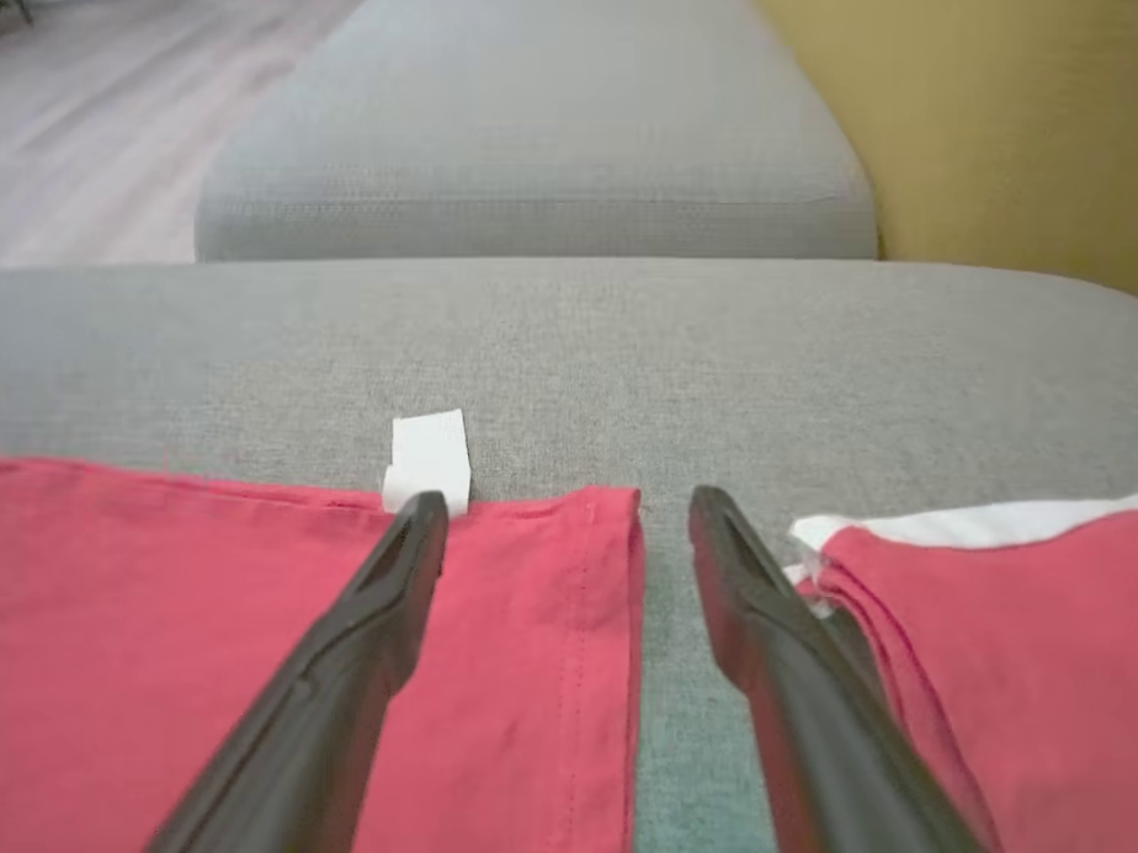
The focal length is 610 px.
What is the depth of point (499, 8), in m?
0.648
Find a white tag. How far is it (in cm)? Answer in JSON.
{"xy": [429, 454], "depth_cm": 20.8}
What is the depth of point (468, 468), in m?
0.203
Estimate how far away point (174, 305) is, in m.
0.286
